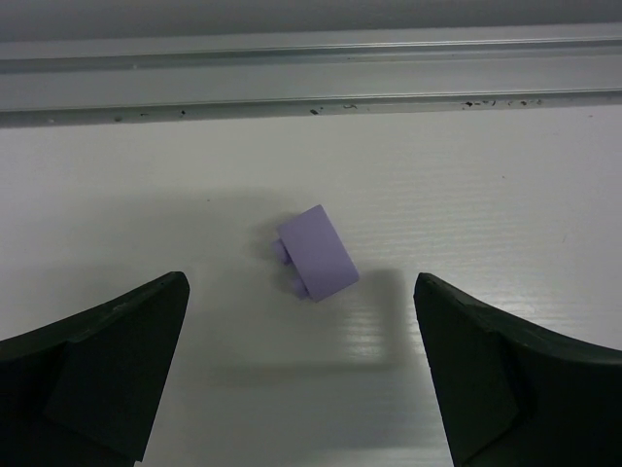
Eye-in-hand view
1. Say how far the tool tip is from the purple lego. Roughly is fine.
The purple lego lies roughly 2 cm from the fingertips.
